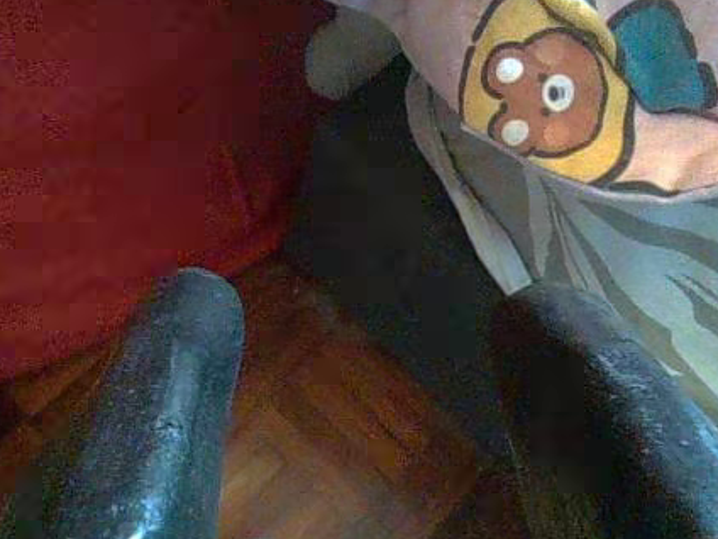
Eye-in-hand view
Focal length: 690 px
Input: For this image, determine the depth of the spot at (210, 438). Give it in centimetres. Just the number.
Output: 6.9
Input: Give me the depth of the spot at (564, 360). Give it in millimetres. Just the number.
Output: 81
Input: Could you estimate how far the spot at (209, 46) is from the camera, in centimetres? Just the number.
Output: 35.5
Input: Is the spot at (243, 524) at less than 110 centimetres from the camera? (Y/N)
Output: Y.
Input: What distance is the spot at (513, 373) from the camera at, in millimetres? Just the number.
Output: 99
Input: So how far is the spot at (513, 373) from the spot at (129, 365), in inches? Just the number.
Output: 2.2
